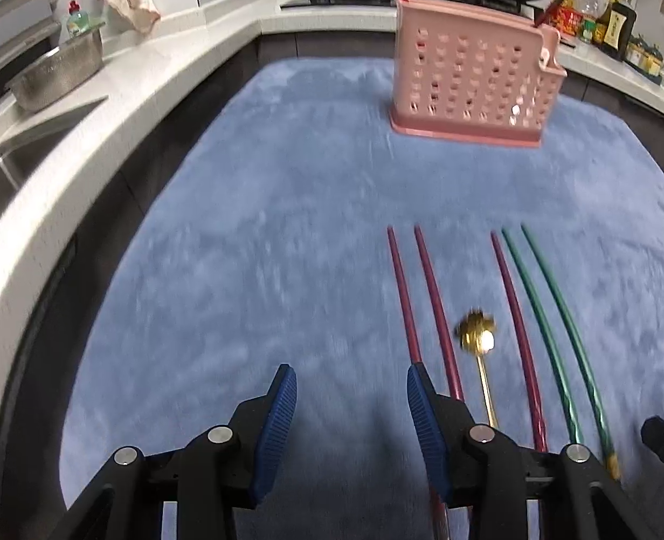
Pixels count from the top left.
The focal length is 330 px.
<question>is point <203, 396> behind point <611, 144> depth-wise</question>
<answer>No.</answer>
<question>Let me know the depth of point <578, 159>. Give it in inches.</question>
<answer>12.4 in from the camera.</answer>
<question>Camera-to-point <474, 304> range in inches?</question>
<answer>It's roughly 8.4 in from the lens.</answer>
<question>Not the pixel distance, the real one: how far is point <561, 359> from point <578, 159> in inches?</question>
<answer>Looks like 11.2 in.</answer>
